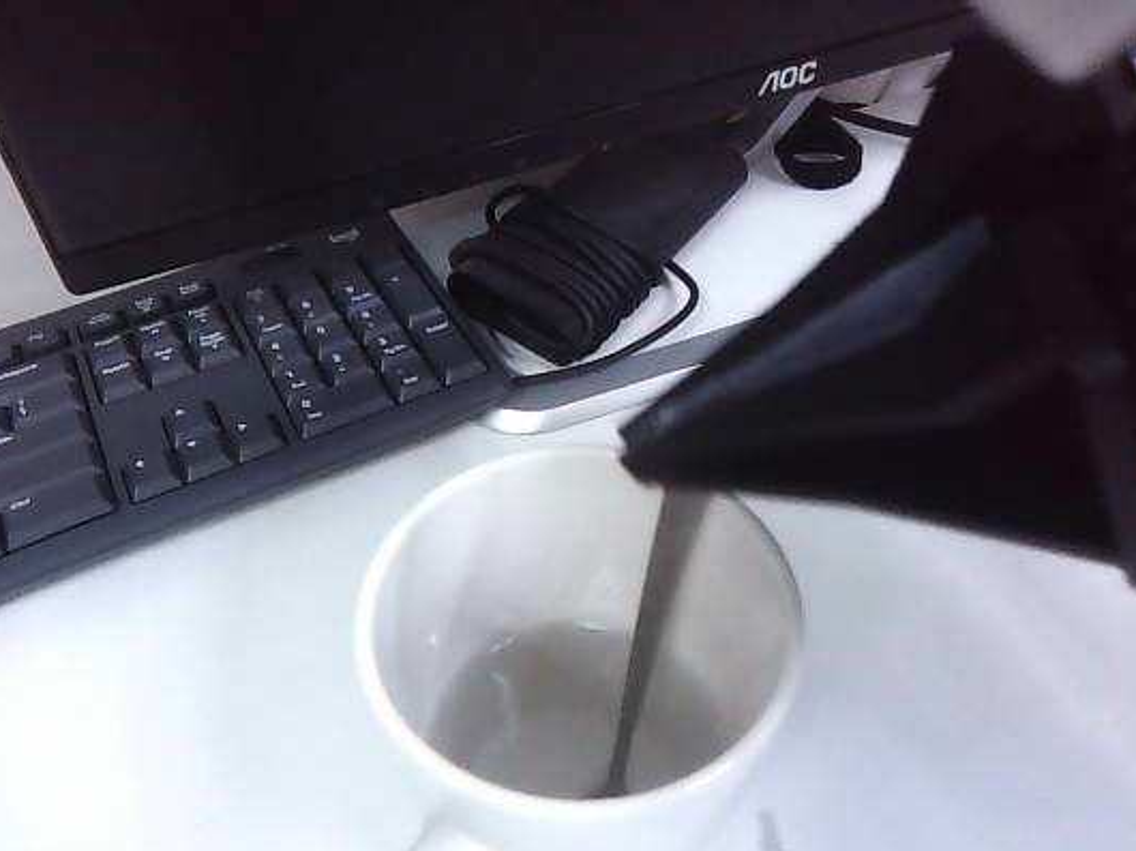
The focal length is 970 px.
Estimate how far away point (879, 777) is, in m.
0.287
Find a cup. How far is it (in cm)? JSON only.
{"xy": [500, 594], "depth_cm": 23.4}
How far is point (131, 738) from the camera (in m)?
0.309
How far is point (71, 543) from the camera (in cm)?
33.6
